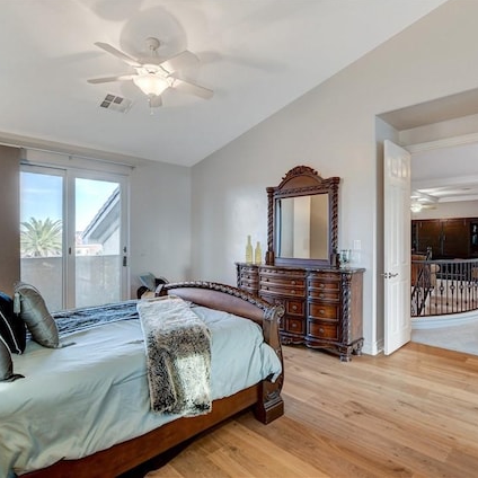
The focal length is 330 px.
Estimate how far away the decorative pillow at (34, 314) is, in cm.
191.3
